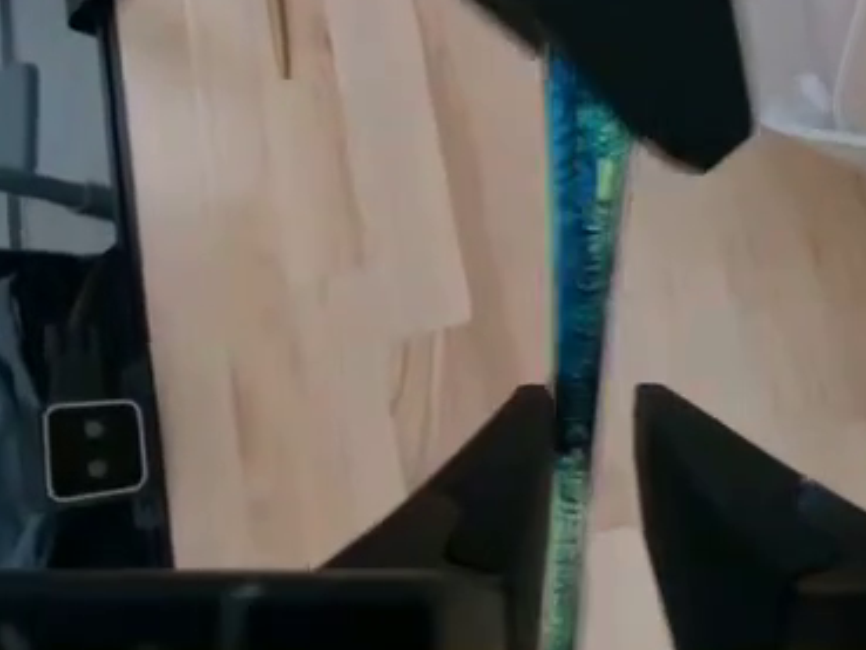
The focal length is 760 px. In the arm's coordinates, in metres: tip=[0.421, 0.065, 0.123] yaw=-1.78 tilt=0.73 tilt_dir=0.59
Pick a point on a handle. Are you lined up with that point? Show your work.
Handle: pixel (578, 256)
Going straight down, the gripper lands at: (810, 394)
Offset right in the image ≈ -0.002 m
Offset up in the image ≈ 0.022 m
Image right, in the arm's axes = (cos(yaw), sin(yaw)) = (cos(-1.78), sin(-1.78)) = (-0.208, -0.978)
Image up, in the arm's axes = (-sin(yaw), cos(yaw)) = (0.978, -0.208)
Move = offset right × image right + offset up × image up = -0.002 × (-0.208, -0.978) + 0.022 × (0.978, -0.208) = (0.022, -0.003) m
Goal = tip + move = (0.421, 0.065) + (0.022, -0.003) = (0.443, 0.062) m
Length of the move = √(0.022² + (-0.003)²) = 0.022 m
Lined up (within 0.02 m)? 0.022 ≥ 0.02, so no
